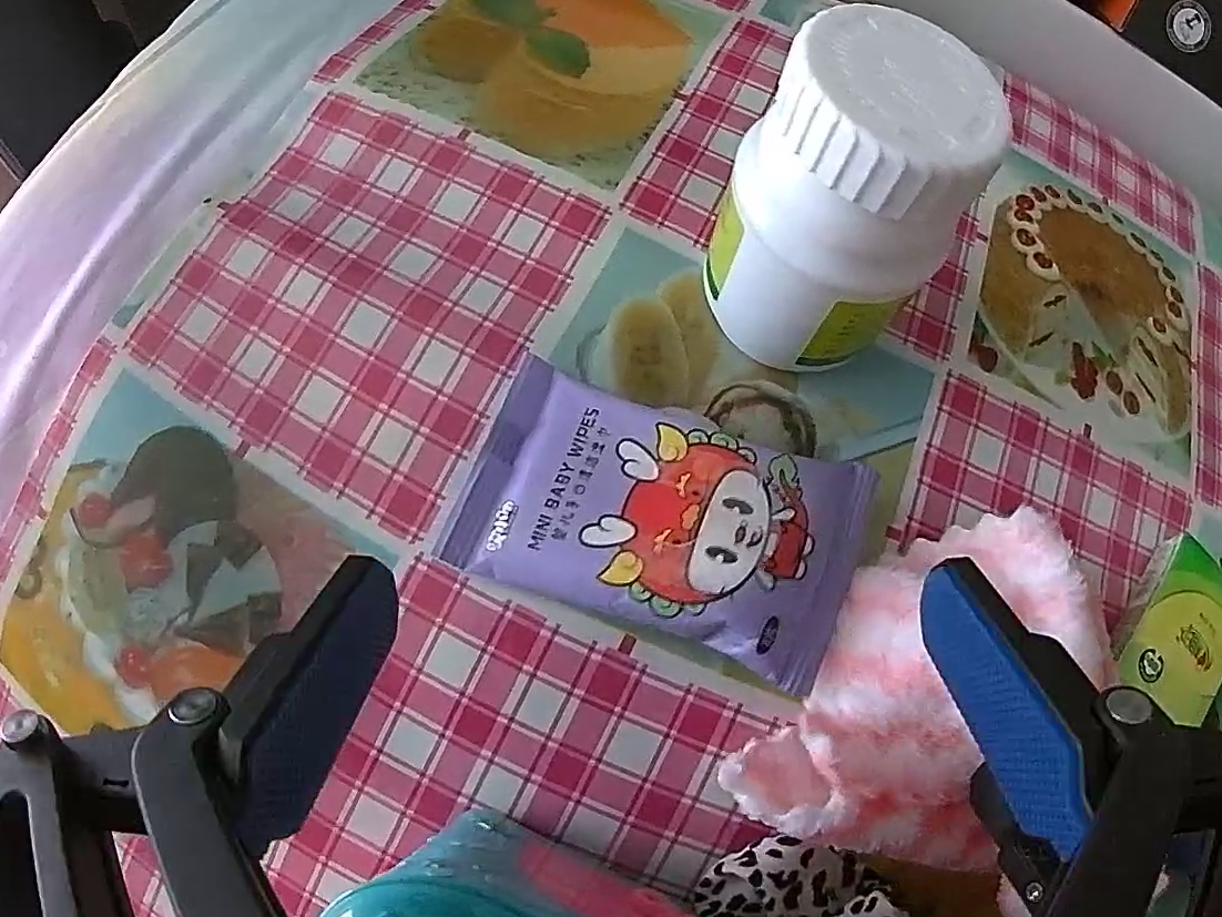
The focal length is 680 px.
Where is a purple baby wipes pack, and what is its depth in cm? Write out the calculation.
Pixel: (617, 507)
Edges: (482, 450), (848, 587)
Span in pixels = √((848 − 482)² + (587 − 450)²) = 391 px
Physical span ≈ 10.1 cm
Distance from the camera = focal length × physical span ÷ span in pixels = 680 × 10.1 ÷ 391 = 17.6 cm
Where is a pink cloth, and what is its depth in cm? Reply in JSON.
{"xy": [876, 767], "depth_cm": 13.0}
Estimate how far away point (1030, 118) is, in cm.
26.4
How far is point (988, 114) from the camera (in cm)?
12.2
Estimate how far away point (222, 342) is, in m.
0.182
